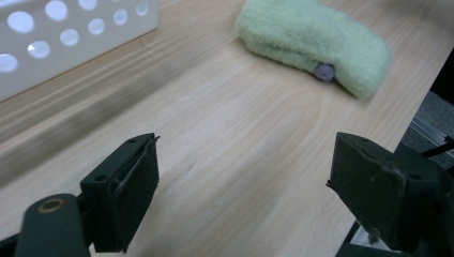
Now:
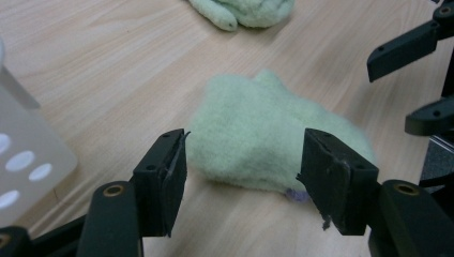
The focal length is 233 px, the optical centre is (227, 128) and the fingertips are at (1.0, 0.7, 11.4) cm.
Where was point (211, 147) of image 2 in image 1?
[262, 17]
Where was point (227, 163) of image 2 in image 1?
[274, 29]
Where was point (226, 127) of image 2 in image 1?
[275, 6]
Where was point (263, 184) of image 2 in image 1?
[298, 58]
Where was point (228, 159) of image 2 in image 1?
[275, 26]
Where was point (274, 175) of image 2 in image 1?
[309, 46]
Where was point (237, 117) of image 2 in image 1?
[283, 2]
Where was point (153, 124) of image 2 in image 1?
[211, 17]
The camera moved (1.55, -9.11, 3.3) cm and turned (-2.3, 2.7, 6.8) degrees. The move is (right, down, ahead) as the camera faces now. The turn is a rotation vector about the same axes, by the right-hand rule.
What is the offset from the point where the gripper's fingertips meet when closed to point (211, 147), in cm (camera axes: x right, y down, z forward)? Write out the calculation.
In image 1: (262, 17)
Lens distortion: small
With the camera's turn undone = (262, 17) rotated by (2.3, -2.7, -6.8) degrees = (237, 3)
Disparity in y = 3 − 147 = -144 px
Pixels from centre = 3 − 128 = -125 px
Depth = (focal length × move down − pixels from centre × move ahead) / disparity = (233 × (-9.11) − (-125) × 3.3) / (-144) = (-2122.63 − (-412.5)) / (-144) = -1710.13 / (-144) = 11.9 cm
Right of the camera = (x − centre x) × depth / focal length = (211 − 227) × 11.9 / 233 = -0.8 cm
Down from the camera = (y − centre y) × depth / focal length = (147 − 128) × 11.9 / 233 = 1.0 cm
Offset = (right, down, depth) − fingertips = (-0.8, 1.0, 11.9) − (1.0, 0.7, 11.4) = (-1.8, 0.3, 0.5) cm
Is that point where the fingertips would close? yes
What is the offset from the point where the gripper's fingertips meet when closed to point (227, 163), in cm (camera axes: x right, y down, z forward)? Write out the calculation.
In image 1: (274, 29)
Lens distortion: small
With the camera's turn undone = (274, 29) rotated by (2.3, -2.7, -6.8) degrees = (251, 14)
Disparity in y = 14 − 163 = -149 px
Pixels from centre = 14 − 128 = -114 px
Depth = (focal length × move down − pixels from centre × move ahead) / disparity = (233 × (-9.11) − (-114) × 3.3) / (-149) = (-2122.63 − (-376.2)) / (-149) = -1746.43 / (-149) = 11.7 cm
Right of the camera = (x − centre x) × depth / focal length = (227 − 227) × 11.7 / 233 = 0.0 cm
Down from the camera = (y − centre y) × depth / focal length = (163 − 128) × 11.7 / 233 = 1.8 cm
Offset = (right, down, depth) − fingertips = (0.0, 1.8, 11.7) − (1.0, 0.7, 11.4) = (-1.0, 1.1, 0.3) cm
Is that point where the fingertips would close? maybe
